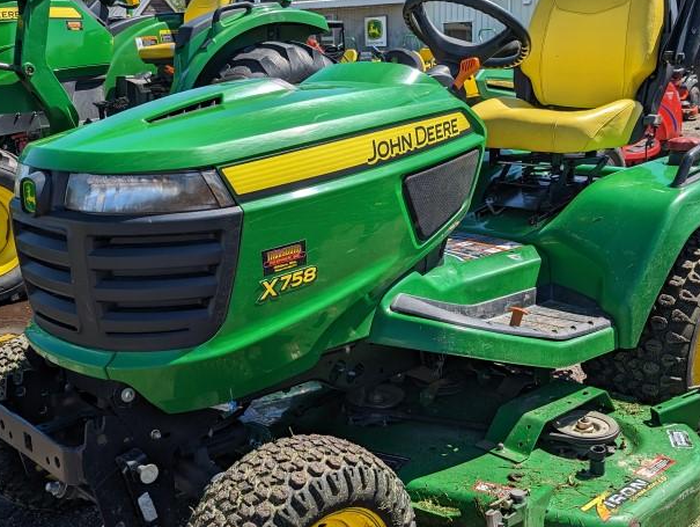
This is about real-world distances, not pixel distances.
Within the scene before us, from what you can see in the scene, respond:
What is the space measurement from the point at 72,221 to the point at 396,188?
870 mm

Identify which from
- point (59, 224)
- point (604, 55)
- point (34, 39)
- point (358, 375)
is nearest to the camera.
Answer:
point (59, 224)

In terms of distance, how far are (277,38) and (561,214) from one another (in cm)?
531

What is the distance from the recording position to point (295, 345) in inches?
99.5

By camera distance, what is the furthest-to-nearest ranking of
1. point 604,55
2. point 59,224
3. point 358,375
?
point 604,55 > point 358,375 > point 59,224

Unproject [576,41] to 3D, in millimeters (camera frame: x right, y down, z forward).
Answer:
(992, -969, 4262)

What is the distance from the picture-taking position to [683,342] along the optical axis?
3.51 m

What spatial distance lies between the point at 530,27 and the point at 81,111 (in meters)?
4.55

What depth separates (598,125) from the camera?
3.75 m

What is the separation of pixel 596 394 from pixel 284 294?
1.28 m

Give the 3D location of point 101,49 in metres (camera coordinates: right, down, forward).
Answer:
(-1.97, -1.70, 8.01)

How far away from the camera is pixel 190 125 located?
250cm

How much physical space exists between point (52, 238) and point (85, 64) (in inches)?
227

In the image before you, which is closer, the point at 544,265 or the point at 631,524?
the point at 631,524

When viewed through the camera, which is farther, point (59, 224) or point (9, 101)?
point (9, 101)

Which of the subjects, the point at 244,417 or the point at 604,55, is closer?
the point at 244,417

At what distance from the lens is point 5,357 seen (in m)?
3.20

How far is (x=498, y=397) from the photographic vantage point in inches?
127

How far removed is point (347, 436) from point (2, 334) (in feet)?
10.2

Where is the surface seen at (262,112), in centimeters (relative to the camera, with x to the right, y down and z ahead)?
(-22, -38, 253)

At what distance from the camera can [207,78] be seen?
25.5 ft

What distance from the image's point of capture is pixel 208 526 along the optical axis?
7.32ft

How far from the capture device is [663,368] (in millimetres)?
3527
